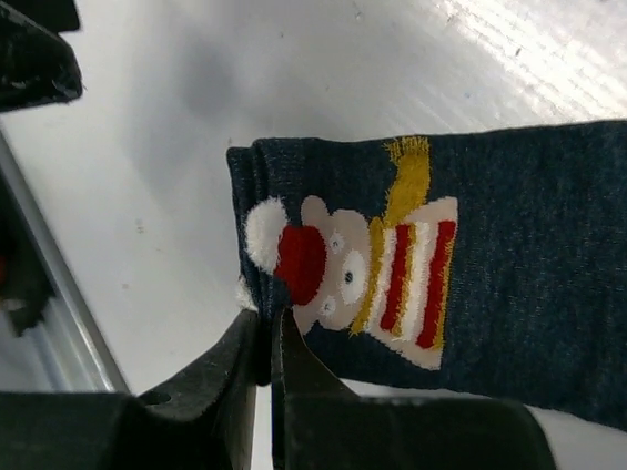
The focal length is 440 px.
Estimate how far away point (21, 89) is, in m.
0.10
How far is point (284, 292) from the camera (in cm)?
13.9
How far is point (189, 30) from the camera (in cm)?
21.6
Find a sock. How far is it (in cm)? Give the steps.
Location: (457, 263)
Edges: (428, 136), (428, 388)
Apparent span = 388 - 136 = 252 px
True span ≈ 8.0 cm
Distance from the camera = focal length * true span / apparent span = 440 * 8.0 / 252 = 14.0 cm
